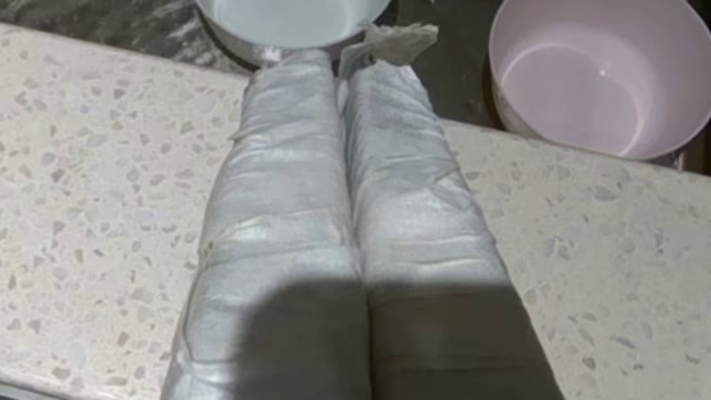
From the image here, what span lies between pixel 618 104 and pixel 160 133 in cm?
38.2

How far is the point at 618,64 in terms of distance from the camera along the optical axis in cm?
54.4

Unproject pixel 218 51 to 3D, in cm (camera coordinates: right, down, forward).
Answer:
(-8.4, -9.1, 50.8)

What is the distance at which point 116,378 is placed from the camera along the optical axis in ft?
0.682

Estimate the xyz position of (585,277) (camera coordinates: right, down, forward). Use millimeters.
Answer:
(58, 19, 229)

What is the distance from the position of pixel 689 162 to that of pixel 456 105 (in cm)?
13.4

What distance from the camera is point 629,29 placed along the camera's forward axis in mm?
538

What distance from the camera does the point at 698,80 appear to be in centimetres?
51.9

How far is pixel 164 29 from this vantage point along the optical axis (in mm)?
508

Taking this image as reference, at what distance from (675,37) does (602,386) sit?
1.198 feet

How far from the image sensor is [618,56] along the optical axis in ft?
1.782

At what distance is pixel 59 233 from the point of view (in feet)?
0.709

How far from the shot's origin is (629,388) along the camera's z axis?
220mm

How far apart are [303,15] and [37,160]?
0.313 meters

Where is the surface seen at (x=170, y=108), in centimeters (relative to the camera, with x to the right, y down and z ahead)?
(-5.1, -2.5, 22.9)

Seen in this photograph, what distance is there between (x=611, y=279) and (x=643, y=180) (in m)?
0.030

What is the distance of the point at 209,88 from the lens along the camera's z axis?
0.233m

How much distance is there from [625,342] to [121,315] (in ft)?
0.415
